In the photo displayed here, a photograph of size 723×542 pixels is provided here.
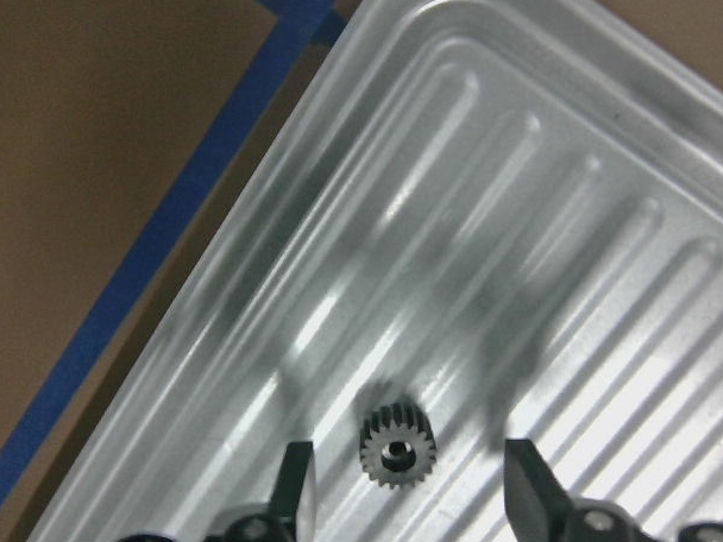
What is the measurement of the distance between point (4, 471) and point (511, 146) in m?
0.184

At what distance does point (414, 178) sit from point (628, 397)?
0.278 ft

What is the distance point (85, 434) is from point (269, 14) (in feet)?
0.444

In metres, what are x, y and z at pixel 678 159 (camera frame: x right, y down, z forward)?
(0.082, -0.029, 0.141)

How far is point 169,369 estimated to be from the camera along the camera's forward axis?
0.532ft

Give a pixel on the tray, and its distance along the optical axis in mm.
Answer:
[557,222], 146 mm

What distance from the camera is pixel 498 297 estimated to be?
15.1 centimetres

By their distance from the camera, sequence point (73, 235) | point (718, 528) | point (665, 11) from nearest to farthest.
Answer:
point (718, 528), point (665, 11), point (73, 235)

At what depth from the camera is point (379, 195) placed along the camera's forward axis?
0.149m

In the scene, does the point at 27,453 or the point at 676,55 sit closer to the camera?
the point at 676,55

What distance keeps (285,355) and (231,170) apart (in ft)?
0.179

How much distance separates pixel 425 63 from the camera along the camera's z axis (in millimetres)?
143

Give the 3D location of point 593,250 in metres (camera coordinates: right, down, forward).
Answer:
(0.062, -0.006, 0.147)

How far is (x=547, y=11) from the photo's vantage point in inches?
5.42

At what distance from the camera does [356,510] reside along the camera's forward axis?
0.165 m

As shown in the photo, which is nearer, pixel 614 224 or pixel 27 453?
pixel 614 224

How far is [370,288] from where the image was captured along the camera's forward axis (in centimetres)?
15.4

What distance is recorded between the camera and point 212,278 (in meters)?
0.157
